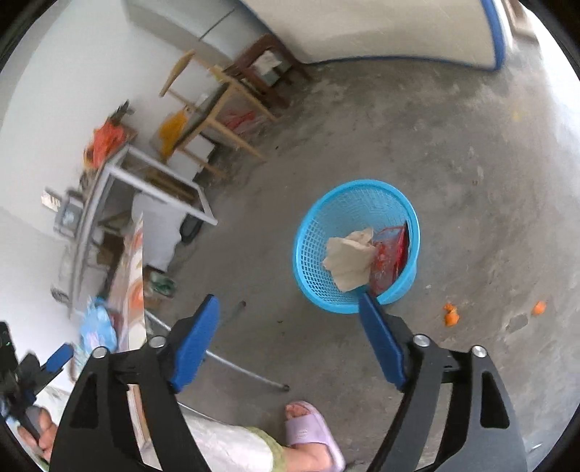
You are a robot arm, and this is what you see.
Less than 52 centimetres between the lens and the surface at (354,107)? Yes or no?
no
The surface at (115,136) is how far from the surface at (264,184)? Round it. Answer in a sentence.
My estimate is 92 centimetres.
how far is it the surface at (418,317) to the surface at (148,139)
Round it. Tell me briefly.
Estimated: 247 centimetres.
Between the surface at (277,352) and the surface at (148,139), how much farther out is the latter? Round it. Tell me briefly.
Just about 113 centimetres.
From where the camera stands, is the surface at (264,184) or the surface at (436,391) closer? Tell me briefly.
The surface at (436,391), I think.
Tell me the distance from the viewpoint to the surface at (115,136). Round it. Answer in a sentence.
Its depth is about 86 centimetres.
